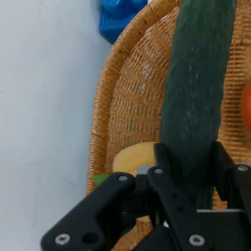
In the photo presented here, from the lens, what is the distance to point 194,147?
0.18m

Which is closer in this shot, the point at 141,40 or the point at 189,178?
the point at 189,178

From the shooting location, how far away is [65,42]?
490mm

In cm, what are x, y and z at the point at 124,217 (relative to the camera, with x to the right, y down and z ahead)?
(-0.1, 4.1, 14.2)

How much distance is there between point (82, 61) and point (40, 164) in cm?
18.0

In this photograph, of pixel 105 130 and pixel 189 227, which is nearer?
pixel 189 227

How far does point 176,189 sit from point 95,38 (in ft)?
1.51

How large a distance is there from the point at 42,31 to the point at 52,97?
0.309 feet

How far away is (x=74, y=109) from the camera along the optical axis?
49.9 centimetres

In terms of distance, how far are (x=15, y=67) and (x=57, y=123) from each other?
9.8cm

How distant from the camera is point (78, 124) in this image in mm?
506

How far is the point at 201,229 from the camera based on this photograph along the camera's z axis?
0.10 metres

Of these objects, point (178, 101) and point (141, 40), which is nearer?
point (178, 101)

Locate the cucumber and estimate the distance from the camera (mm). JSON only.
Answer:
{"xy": [197, 89], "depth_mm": 178}

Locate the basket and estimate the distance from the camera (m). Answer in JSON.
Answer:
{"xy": [126, 104], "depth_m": 0.348}

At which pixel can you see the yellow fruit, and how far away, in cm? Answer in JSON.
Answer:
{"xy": [134, 158], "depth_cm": 29.3}

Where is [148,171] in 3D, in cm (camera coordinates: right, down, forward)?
(1.1, 2.1, 14.5)

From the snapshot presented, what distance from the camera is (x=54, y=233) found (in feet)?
0.35

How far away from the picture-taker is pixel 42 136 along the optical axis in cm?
45.1

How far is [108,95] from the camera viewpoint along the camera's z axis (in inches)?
13.27
